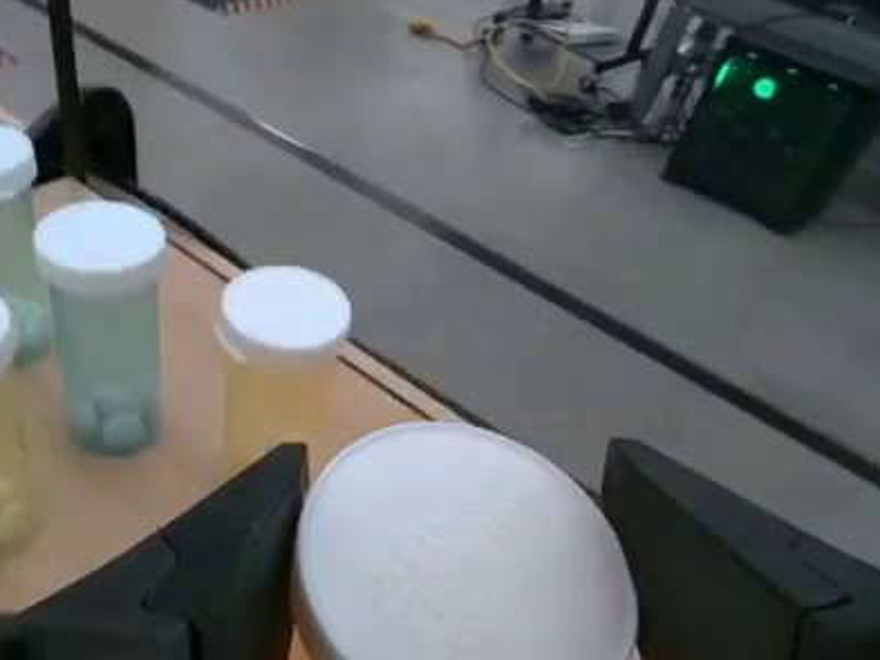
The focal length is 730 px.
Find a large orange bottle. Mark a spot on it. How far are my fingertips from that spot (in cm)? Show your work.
Where the fingertips would meet: at (451, 471), depth: about 10.9 cm
Large orange bottle: at (453, 602), depth: about 8.8 cm
Forward = object depth - fingertip depth = 8.8 - 10.9 = -2.1 cm
Right of the fingertips: about -0.2 cm
Down from the fingertips: about 1.2 cm
Distance = sqrt(forward^2 + right^2 + down^2) = sqrt((-2.1)^2 + (-0.2)^2 + 1.2^2) = 2.4 cm
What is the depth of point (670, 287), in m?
1.982
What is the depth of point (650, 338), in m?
1.788
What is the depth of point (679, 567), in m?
0.081
